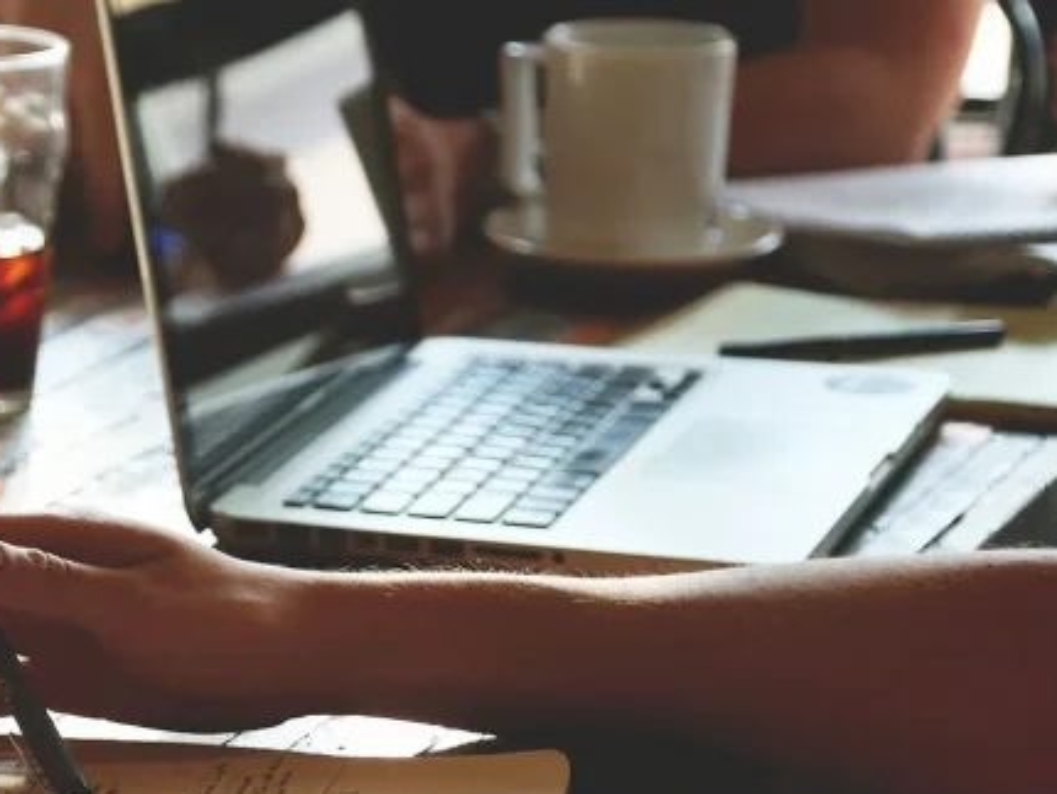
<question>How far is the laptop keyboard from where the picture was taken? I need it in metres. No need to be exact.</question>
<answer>roughly 1.3m</answer>
